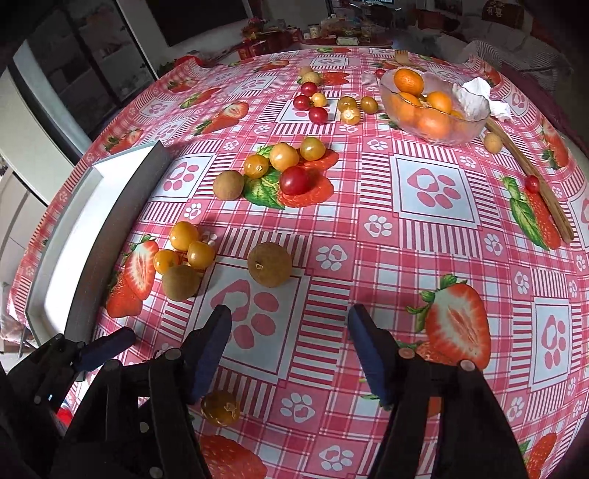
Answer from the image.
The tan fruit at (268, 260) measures 1.0 inches across.
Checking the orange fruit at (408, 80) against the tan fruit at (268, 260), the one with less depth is the tan fruit.
